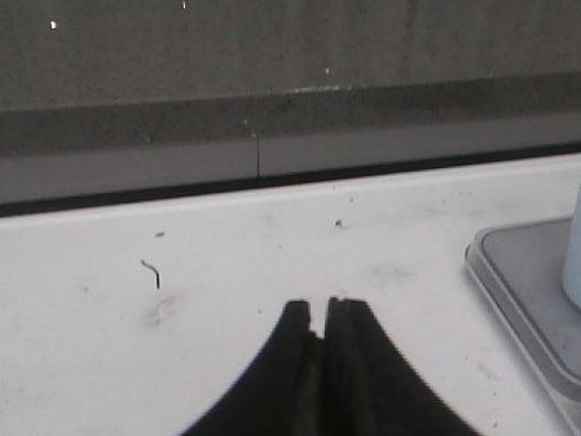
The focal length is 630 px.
The scale at <536, 308> appears at a camera distance of 409 mm.
Pixel <39, 379> appears at a camera distance of 410 mm.
Pixel <180, 421> appears at a camera distance of 388 mm.
Pixel <321, 117> appears at a camera distance of 536 mm.
